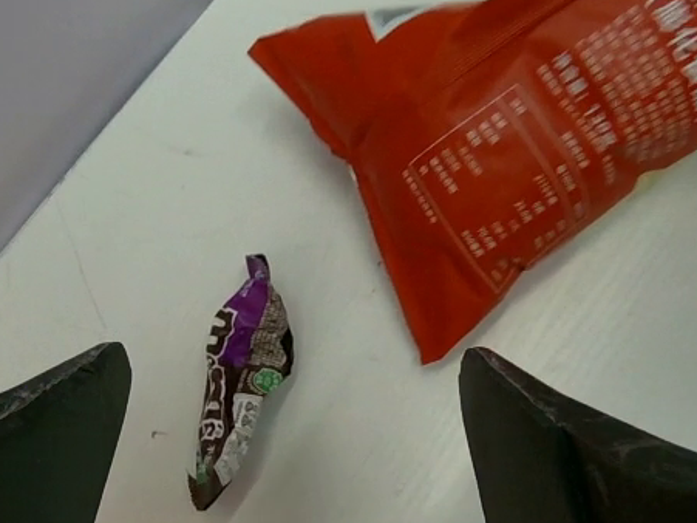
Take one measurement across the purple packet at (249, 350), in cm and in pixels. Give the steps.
Actual size ≈ 10.6 cm
Edges: (232, 478), (263, 256)
Size in the image = √((263 - 232)² + (478 - 256)²) = 224 px
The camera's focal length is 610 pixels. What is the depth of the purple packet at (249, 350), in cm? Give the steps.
Distance = focal length · actual size / size in the image = 610 · 10.6 / 224 = 28.9 cm
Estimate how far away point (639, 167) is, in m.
0.268
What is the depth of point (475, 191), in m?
0.257
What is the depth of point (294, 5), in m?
0.399
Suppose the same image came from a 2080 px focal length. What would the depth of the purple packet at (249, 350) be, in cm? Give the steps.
Distance = focal length · actual size / size in the image = 2080 · 10.6 / 224 = 98.4 cm
